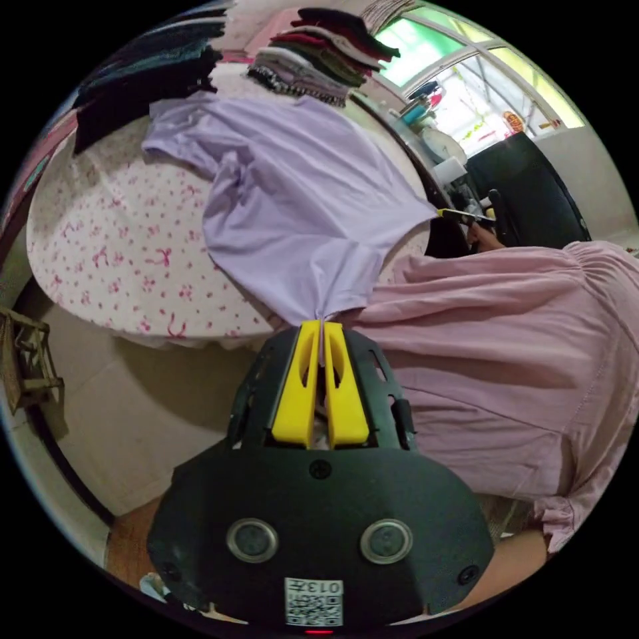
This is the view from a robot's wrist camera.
Distance of the point at (215, 279) from the lens?
(a) 21.1 cm (b) 14.4 cm (c) 9.8 cm

(a)

Camera-to-point at (313, 184) range?
(a) 62.8 cm (b) 14.9 cm (c) 7.3 cm (d) 30.6 cm

(d)

Does the point at (193, 237) lie beyond 16 cm of the camera?
(a) No (b) Yes

(b)

So how far away from us is the point at (172, 337) in this picture?
(a) 17.7 cm (b) 26.1 cm

(a)

Please give distance of the point at (215, 279) from the point at (206, 247).
(a) 10.3 cm (b) 4.7 cm (c) 22.5 cm (d) 49.2 cm

(b)

depth from camera for the point at (209, 265)
(a) 40.9 cm (b) 10.6 cm (c) 5.4 cm (d) 20.8 cm

(d)

I'd like the distance from the camera to the point at (219, 194).
(a) 14.8 cm (b) 21.1 cm

(b)

